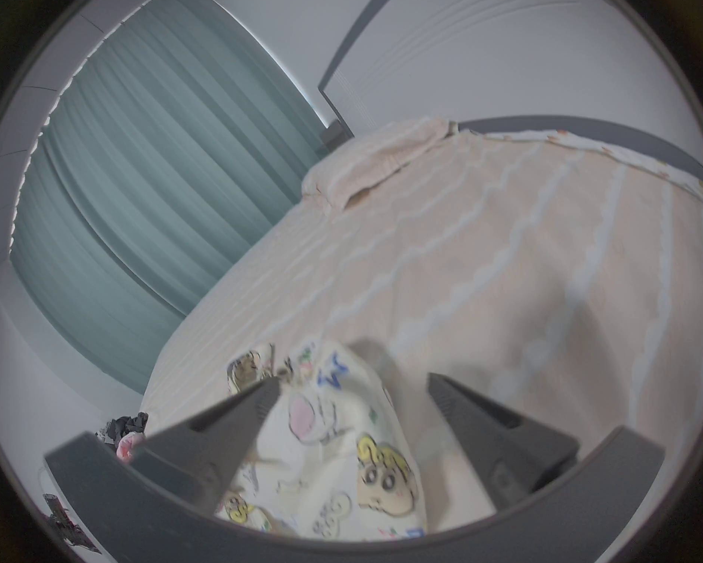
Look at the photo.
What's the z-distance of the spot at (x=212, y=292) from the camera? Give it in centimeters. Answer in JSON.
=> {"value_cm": 89.7}
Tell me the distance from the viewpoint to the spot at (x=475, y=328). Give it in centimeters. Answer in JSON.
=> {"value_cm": 12.4}
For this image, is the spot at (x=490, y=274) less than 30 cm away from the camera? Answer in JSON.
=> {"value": true}
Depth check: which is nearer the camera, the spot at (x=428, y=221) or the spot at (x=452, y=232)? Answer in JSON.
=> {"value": "spot at (x=452, y=232)"}
